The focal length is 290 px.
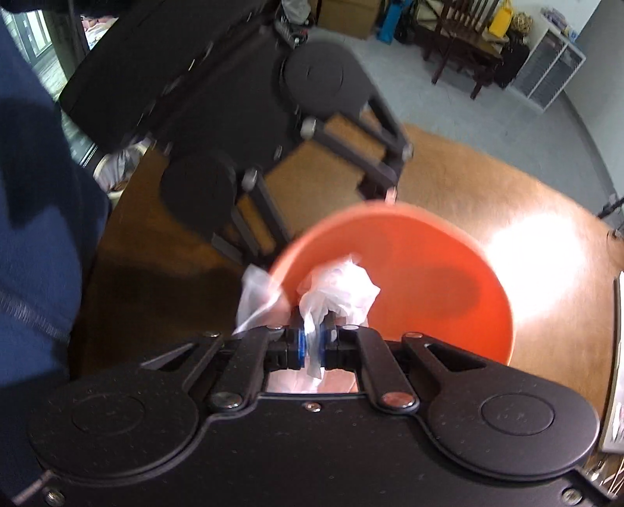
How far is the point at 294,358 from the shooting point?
98mm

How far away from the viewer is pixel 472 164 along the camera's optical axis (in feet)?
1.488

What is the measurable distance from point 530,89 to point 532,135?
2.150 ft

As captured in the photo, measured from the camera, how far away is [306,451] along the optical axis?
44mm

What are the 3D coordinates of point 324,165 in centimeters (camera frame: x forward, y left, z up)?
(39.9, -1.3, 12.1)

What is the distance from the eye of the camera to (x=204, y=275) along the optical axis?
308 millimetres

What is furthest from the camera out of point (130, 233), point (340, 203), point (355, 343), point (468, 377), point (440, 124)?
point (440, 124)

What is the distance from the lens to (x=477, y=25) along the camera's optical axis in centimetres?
150.8

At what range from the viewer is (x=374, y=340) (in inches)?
3.52

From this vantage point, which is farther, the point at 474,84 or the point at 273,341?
the point at 474,84

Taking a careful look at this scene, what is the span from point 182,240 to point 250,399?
0.300 meters

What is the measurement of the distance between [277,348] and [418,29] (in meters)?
2.589

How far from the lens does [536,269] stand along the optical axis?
0.392 m

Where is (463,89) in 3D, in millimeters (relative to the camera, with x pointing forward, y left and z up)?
(1847, -1183, 1298)

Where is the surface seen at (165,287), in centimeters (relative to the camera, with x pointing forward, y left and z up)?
(29.4, 16.6, -4.0)

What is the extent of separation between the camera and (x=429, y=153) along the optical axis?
17.48 inches

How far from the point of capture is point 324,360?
0.330ft

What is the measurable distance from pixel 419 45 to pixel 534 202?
235.8cm

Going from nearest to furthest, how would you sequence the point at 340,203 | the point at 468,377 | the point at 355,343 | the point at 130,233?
the point at 468,377 → the point at 355,343 → the point at 130,233 → the point at 340,203

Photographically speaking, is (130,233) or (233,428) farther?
(130,233)

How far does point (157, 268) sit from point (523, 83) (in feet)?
10.295

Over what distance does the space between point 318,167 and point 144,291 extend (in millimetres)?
276

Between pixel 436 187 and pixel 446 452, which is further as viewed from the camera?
pixel 436 187
